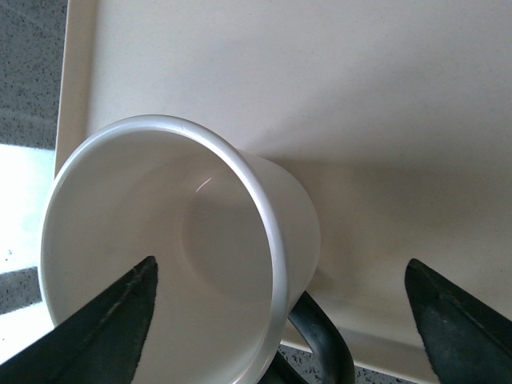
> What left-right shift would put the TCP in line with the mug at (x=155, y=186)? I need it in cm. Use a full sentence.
The TCP must translate sideways to align with the mug at (x=155, y=186), by 5.7 cm to the left.
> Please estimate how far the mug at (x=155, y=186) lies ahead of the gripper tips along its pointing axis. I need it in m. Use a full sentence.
The fingertips would come level with the mug at (x=155, y=186) after a forward move of 0.060 m.
